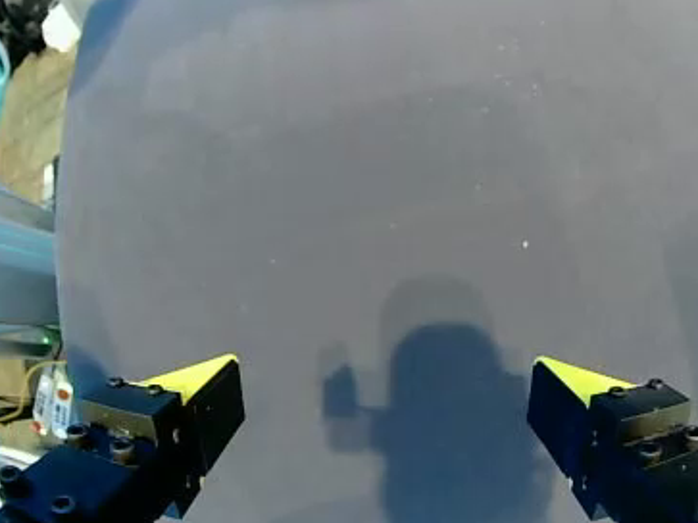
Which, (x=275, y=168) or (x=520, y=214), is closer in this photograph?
(x=520, y=214)

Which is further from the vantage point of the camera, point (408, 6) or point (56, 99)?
point (56, 99)

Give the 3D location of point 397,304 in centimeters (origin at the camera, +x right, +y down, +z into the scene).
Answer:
(3.0, 2.8, 25.4)

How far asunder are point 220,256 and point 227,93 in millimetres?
136

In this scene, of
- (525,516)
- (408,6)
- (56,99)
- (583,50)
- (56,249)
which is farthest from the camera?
(56,99)

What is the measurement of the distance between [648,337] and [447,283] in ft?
0.482

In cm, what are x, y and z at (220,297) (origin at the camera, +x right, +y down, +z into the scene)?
(-9.2, 2.7, 28.0)

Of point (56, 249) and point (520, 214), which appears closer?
point (520, 214)

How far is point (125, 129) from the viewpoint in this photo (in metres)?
0.325

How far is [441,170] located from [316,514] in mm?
256

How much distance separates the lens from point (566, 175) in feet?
0.785

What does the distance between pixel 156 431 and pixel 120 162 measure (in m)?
0.325

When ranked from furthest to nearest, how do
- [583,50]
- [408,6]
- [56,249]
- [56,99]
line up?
[56,99], [56,249], [408,6], [583,50]

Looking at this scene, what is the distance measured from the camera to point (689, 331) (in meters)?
0.206

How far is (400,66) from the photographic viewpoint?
0.275 metres

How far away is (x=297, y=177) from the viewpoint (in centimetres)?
28.0

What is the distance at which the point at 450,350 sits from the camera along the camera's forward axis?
0.243 metres

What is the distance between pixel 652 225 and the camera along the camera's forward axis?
22.1 centimetres

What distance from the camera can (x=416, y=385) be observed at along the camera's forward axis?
0.803 feet

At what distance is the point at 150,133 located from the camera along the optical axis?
12.47 inches

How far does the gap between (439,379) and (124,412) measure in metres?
0.203

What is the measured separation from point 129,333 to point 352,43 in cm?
29.5

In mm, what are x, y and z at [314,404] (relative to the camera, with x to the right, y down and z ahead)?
(-24, 95, 257)
